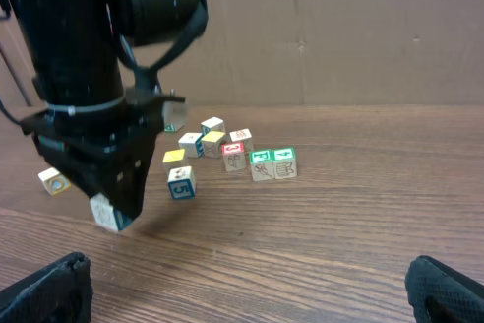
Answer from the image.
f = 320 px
Query: If something is placed just right of the green-faced cube at x=284, y=159 in the picture, is it on the side of the green-faced cube at x=284, y=159 that faces the pale picture cube at x=182, y=180?
Result: No
Query: To make space for a caption beside the green-faced cube at x=284, y=159, away from the yellow-rimmed cube at x=175, y=161, should the image be padded on the left or right edge?
Result: Right
